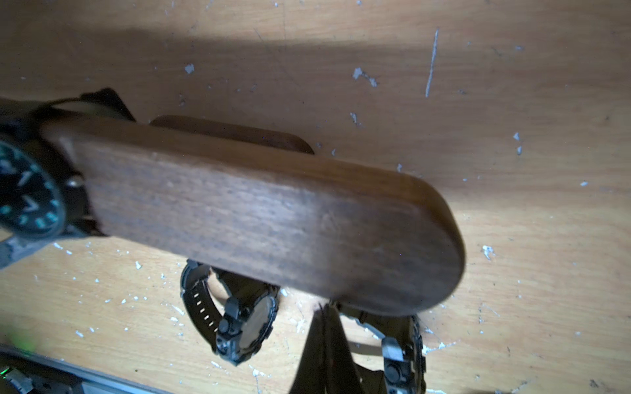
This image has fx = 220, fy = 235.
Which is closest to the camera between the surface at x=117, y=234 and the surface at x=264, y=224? the surface at x=264, y=224
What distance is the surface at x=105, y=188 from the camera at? 8.7 centimetres
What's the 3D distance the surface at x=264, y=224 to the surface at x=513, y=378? 21.2 centimetres
